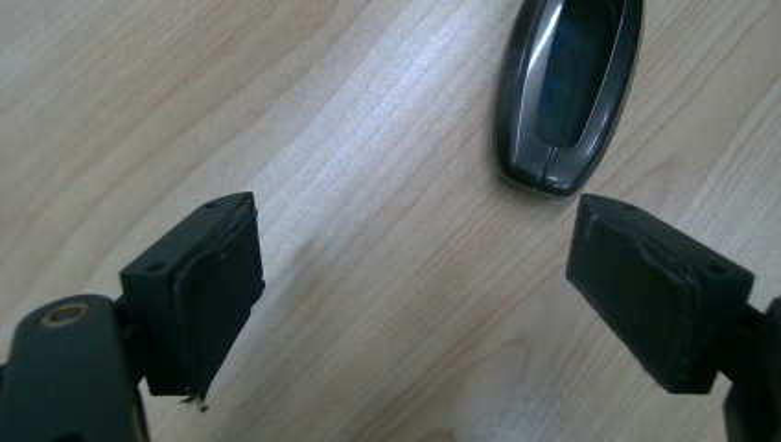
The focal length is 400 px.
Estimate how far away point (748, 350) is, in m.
0.062
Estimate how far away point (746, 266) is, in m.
0.138
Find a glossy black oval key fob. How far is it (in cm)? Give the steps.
Position in the image: (570, 56)
Endpoints: (502, 79), (621, 104)
Apparent size = √((621 − 502)² + (104 − 79)²) = 122 px
Real size ≈ 3.9 cm
Depth = focal length × real size ÷ apparent size = 400 × 3.9 ÷ 122 = 12.8 cm
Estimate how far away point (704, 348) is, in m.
0.066
